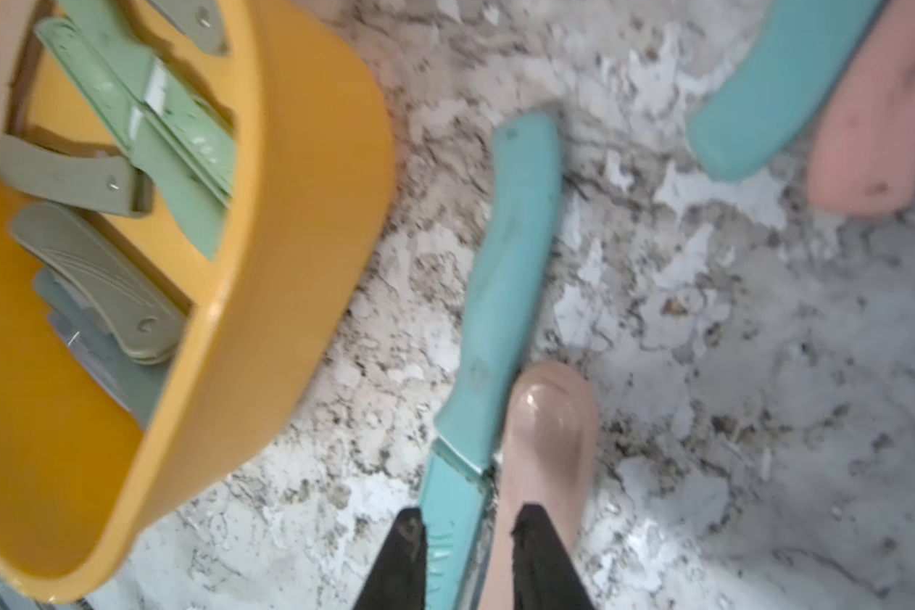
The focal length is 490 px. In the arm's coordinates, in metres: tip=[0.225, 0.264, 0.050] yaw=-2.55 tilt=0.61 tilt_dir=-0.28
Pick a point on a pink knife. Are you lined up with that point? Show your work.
Pink knife: at (549, 430)
Spot straight below the gripper: (505, 478)
Error right in the image: about 0.011 m
Error up in the image: about 0.013 m
Image right, in the arm's axes = (cos(yaw), sin(yaw)) = (cos(-2.55), sin(-2.55)) = (-0.830, -0.558)
Image up, in the arm's axes = (-sin(yaw), cos(yaw)) = (0.558, -0.830)
Move = error right * image right + error up * image up = 0.011 * (-0.830, -0.558) + 0.013 * (0.558, -0.830) = (-0.002, -0.017) m
New position = tip + move = (0.225, 0.264) + (-0.002, -0.017) = (0.223, 0.247) m
Distance to move = sqrt((-0.002)^2 + (-0.017)^2) = 0.017 m
Lined up (within 0.02 m)? 0.017 < 0.02, so yes
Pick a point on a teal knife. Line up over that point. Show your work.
Teal knife: at (511, 247)
Spot straight below the gripper: (505, 478)
Error right in the image: about 0.002 m
Error up in the image: about 0.053 m
Image right, in the arm's axes = (cos(yaw), sin(yaw)) = (cos(-2.55), sin(-2.55)) = (-0.830, -0.558)
Image up, in the arm's axes = (-sin(yaw), cos(yaw)) = (0.558, -0.830)
Move = error right * image right + error up * image up = 0.002 * (-0.830, -0.558) + 0.053 * (0.558, -0.830) = (0.028, -0.045) m
New position = tip + move = (0.225, 0.264) + (0.028, -0.045) = (0.253, 0.219) m
Distance to move = sqrt(0.028^2 + (-0.045)^2) = 0.053 m
Lined up already (within 0.02 m)? 0.053 >= 0.02, so no
